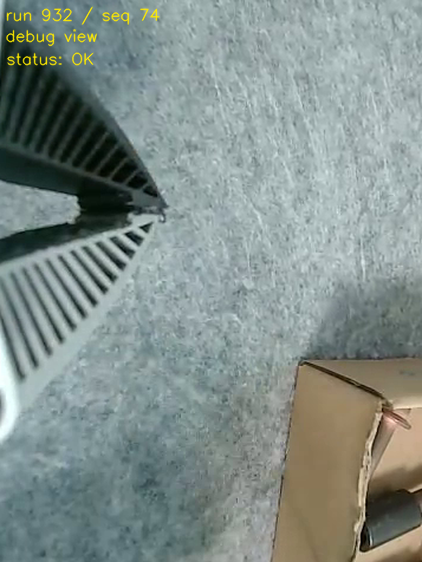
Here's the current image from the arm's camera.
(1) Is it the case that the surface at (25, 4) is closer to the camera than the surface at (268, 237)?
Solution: yes
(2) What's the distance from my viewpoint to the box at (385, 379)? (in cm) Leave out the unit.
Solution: 21.3
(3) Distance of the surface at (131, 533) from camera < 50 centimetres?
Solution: yes
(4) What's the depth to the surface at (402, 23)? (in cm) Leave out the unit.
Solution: 23.5
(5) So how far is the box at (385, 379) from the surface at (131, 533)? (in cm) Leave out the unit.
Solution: 11.2
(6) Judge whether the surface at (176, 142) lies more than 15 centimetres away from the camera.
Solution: yes
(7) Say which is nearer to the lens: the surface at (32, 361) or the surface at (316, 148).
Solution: surface at (32, 361)
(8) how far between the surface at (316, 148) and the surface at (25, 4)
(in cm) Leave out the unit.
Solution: 12.1
